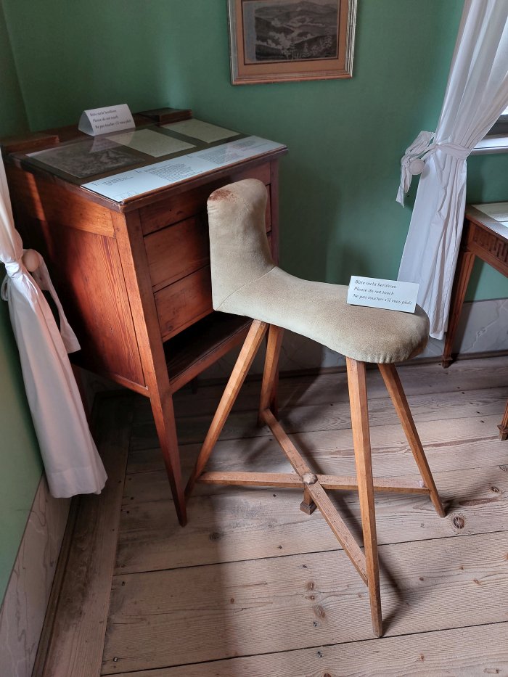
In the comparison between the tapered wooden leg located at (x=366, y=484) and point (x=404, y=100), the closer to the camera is the tapered wooden leg located at (x=366, y=484).
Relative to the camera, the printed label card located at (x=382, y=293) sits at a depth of 1.6 m.
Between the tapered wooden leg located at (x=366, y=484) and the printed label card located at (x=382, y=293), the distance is 0.4 m.
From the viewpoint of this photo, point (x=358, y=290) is 1.6 m away.
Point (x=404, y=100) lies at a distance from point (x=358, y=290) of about 0.8 m.
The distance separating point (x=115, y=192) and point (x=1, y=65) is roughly 0.6 m.
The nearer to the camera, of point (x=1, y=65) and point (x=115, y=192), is point (x=115, y=192).
